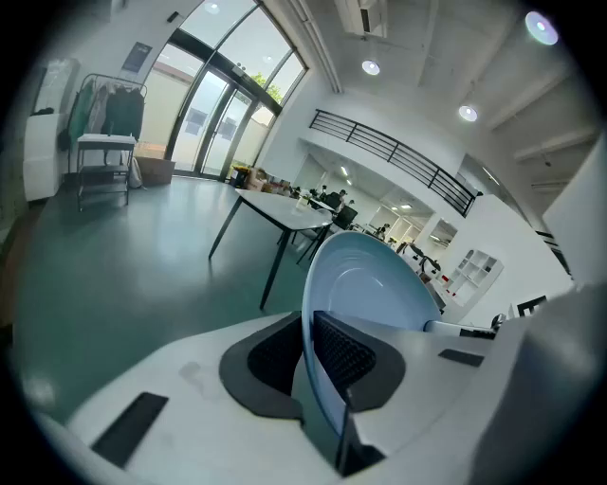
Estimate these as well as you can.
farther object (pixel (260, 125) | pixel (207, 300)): Pixel (260, 125)
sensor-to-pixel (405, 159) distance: 11.4 ft
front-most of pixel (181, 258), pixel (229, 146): Pixel (181, 258)
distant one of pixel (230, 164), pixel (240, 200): Pixel (230, 164)
